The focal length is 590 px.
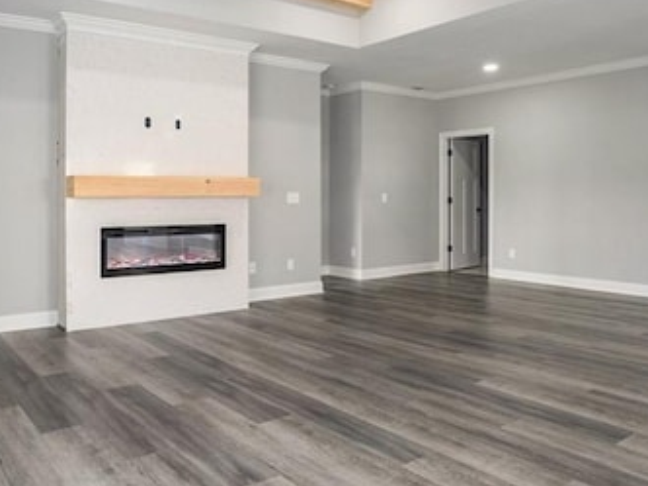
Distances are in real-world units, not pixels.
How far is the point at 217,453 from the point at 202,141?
360 centimetres

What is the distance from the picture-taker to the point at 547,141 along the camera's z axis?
768 cm

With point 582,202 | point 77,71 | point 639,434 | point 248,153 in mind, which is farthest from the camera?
point 582,202

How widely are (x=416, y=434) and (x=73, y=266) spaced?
335 centimetres

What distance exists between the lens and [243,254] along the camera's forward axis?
6021 millimetres

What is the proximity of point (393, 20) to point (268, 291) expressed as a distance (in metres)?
3.20

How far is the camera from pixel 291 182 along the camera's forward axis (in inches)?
268

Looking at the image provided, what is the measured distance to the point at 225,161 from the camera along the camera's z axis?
584 cm

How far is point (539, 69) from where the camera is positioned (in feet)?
23.7

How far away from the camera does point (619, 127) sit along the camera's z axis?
7000mm

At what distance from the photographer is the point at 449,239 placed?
911 cm

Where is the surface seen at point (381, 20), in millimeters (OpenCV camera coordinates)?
(572, -2235, 5698)

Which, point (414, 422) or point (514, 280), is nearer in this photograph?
point (414, 422)

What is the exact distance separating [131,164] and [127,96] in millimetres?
625

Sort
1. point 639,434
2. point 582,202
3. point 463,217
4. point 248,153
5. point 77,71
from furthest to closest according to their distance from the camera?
1. point 463,217
2. point 582,202
3. point 248,153
4. point 77,71
5. point 639,434

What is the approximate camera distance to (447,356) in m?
4.37

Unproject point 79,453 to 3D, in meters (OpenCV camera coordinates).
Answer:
(-1.11, 0.94, 2.70)

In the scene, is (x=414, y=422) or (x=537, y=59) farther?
(x=537, y=59)

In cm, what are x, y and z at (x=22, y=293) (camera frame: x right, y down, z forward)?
(-265, 43, 509)

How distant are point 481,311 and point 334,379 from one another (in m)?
2.65

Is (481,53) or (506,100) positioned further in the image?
(506,100)

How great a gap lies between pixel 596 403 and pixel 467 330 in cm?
175

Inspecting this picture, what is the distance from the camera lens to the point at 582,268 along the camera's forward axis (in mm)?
7430
